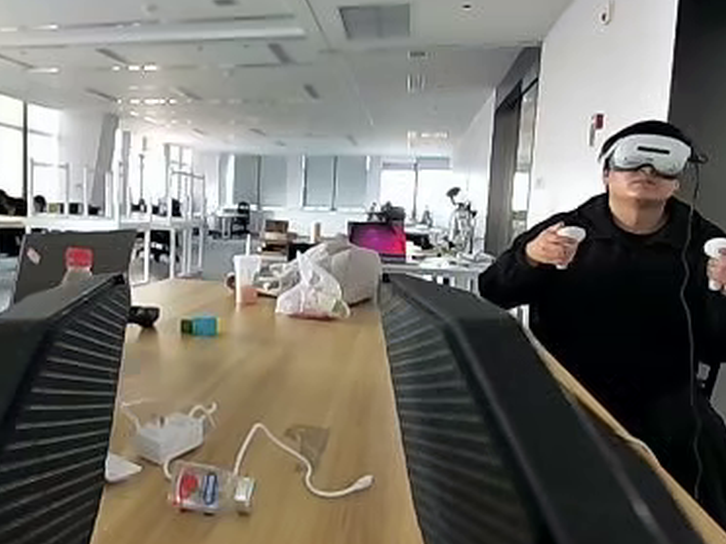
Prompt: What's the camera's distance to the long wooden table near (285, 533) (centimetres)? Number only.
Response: 53.1

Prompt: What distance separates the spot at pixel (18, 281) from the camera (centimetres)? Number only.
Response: 76.0

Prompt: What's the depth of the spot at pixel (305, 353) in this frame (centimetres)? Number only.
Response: 116.8

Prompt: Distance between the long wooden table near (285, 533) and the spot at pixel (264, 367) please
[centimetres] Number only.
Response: 52.7

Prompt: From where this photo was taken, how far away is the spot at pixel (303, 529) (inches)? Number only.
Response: 21.4

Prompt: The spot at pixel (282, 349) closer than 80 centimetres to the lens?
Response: no

